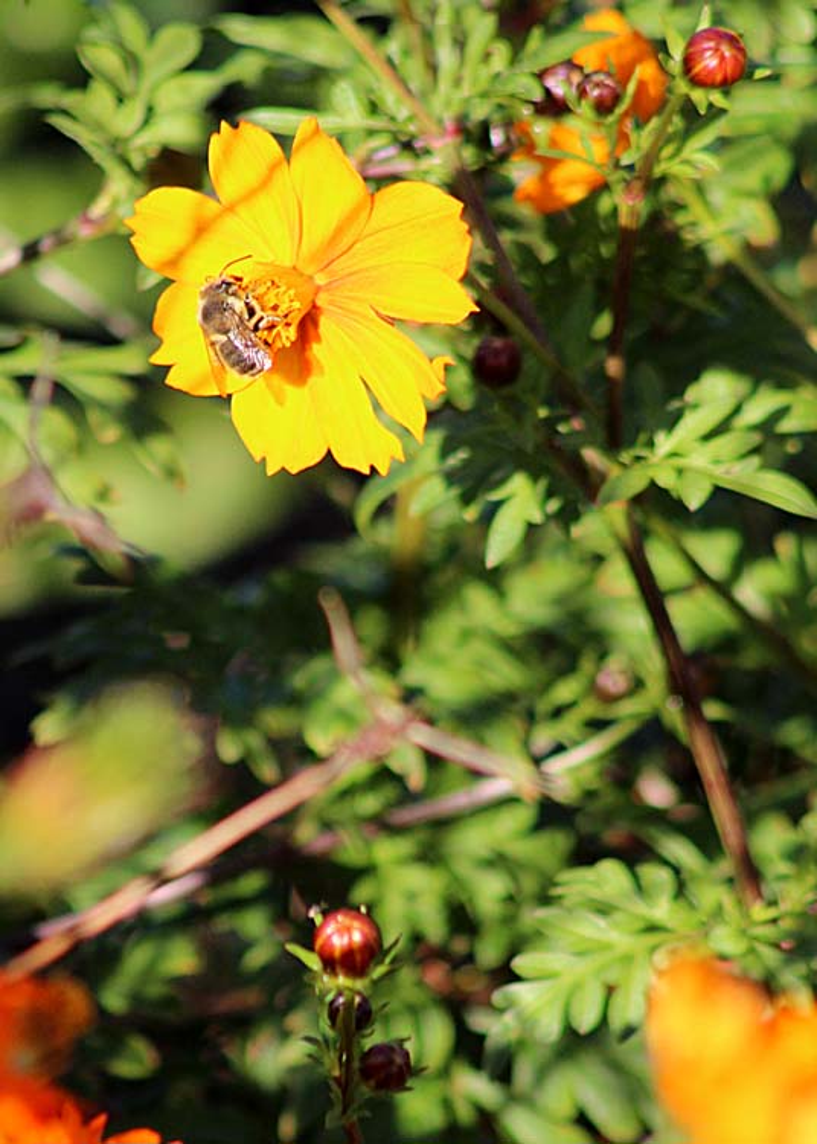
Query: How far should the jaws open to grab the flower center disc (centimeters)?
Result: 1.2cm
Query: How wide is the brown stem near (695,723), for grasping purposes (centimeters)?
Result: 0.3cm
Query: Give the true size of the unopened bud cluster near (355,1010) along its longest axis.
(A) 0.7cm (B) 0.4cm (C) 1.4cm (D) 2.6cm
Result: (D)
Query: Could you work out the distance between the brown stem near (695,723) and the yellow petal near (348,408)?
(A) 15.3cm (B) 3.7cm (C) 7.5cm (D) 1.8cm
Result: (C)
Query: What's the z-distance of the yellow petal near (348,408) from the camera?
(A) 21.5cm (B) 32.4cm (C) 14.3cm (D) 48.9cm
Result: (B)
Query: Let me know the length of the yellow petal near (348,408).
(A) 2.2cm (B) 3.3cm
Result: (A)
